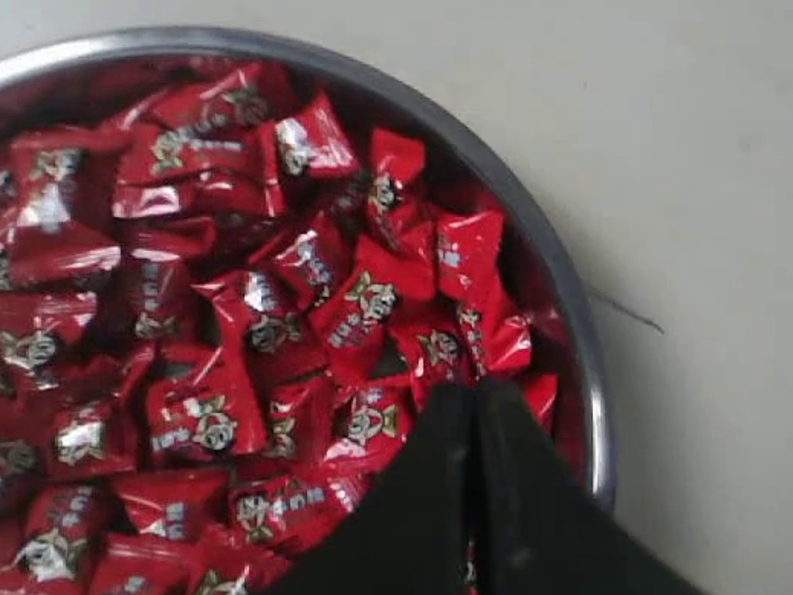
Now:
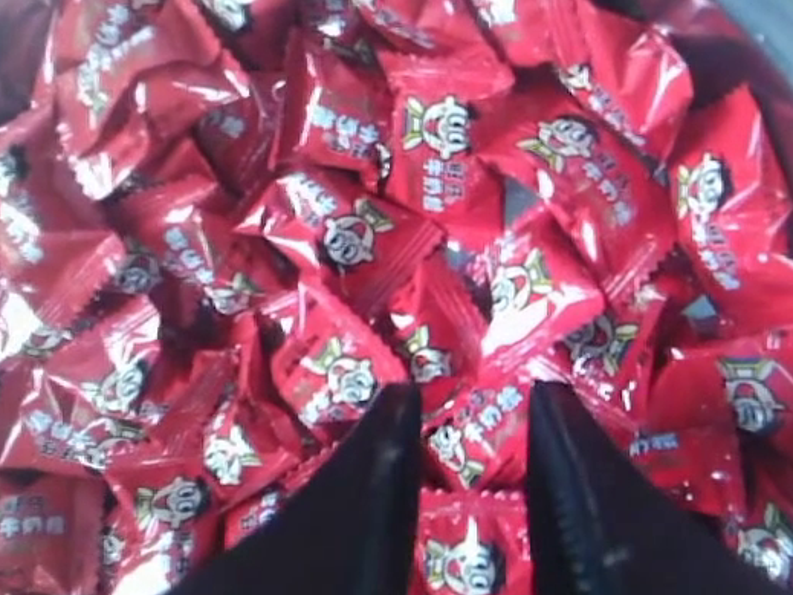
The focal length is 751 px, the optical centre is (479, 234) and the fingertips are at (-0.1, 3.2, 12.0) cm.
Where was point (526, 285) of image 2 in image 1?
[378, 425]
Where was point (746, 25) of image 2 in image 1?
[574, 343]
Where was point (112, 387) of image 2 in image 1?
[25, 347]
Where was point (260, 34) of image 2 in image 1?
[300, 184]
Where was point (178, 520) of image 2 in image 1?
[10, 471]
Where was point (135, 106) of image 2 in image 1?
[196, 180]
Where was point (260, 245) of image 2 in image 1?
[199, 304]
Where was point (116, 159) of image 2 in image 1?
[152, 201]
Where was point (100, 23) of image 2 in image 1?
[204, 118]
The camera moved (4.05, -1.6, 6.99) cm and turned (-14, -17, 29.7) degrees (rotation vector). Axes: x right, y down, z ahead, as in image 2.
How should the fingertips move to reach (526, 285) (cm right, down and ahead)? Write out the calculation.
In image 1: (378, 425)
Lens distortion: small
With the camera's turn undone = (378, 425) rotated by (14, 17, -29.7) degrees = (654, 213)
Disparity in x = 654 - 526 = 128 px
Pixels from centre = 654 - 479 = 175 px
Depth = (focal length * move right - pixels from centre * move ahead) / disparity = (751 * 4.05 - 175 * 6.99) / 128 = (3041.55 - 1223.25) / 128 = 1818.3 / 128 = 14.2 cm
Right of the camera = (x - centre x) * depth / focal length = (526 - 479) * 14.2 / 751 = 0.9 cm
Down from the camera = (y - centre y) * depth / focal length = (285 - 234) * 14.2 / 751 = 1.0 cm
From the fingertips = (right, down, depth) - fingertips = (0.9, 1.0, 14.2) - (-0.1, 3.2, 12.0) = (1.0, -2.2, 2.2) cm
Would closing now pinch that exact spot? no
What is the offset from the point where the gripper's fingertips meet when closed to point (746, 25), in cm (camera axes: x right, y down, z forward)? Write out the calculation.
In image 1: (574, 343)
Lens distortion: small
With the camera's turn undone = (574, 343) rotated by (14, 17, -29.7) degrees = (806, 38)
Disparity in x = 806 - 746 = 60 px
Pixels from centre = 806 - 479 = 327 px
Depth = (focal length * move right - pixels from centre * move ahead) / disparity = (751 * 4.05 - 327 * 6.99) / 60 = (3041.55 - 2285.73) / 60 = 755.82 / 60 = 12.6 cm
Right of the camera = (x - centre x) * depth / focal length = (746 - 479) * 12.6 / 751 = 4.5 cm
Down from the camera = (y - centre y) * depth / focal length = (25 - 234) * 12.6 / 751 = -3.5 cm
From the fingertips = (right, down, depth) - fingertips = (4.5, -3.5, 12.6) - (-0.1, 3.2, 12.0) = (4.6, -6.7, 0.6) cm
Would closing now pinch that exact spot? no
